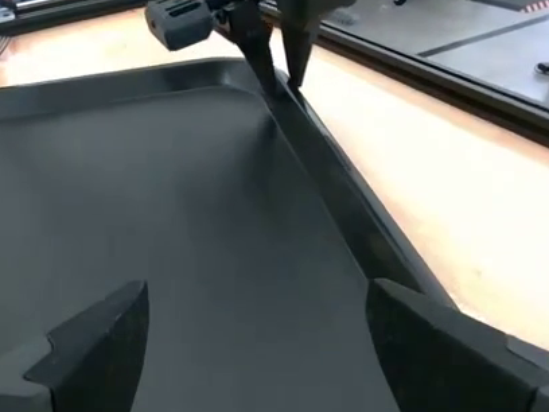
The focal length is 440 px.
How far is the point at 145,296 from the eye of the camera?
0.097 meters

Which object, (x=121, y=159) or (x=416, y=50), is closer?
(x=121, y=159)

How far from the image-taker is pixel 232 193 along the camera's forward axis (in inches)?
11.30

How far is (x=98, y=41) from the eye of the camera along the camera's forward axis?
52.2 centimetres

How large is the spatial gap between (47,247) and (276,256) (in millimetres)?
136

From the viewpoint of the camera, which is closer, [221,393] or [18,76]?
[221,393]

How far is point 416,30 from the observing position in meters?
2.881

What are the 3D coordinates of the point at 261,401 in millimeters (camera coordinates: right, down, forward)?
(-6, 81, 178)

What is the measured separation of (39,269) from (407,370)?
0.212 meters

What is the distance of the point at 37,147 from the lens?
0.331 m

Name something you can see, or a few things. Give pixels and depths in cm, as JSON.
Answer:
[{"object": "tray floor", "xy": [268, 341], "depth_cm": 20.2}]

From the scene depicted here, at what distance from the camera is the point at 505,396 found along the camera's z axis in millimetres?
66

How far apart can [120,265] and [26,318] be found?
0.055 m

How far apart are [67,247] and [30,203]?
58mm

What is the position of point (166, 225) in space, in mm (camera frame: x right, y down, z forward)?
(-67, 12, 262)

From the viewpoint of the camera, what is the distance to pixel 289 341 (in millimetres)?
203

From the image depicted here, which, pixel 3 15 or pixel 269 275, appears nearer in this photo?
pixel 269 275

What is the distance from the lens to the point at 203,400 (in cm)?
17.7
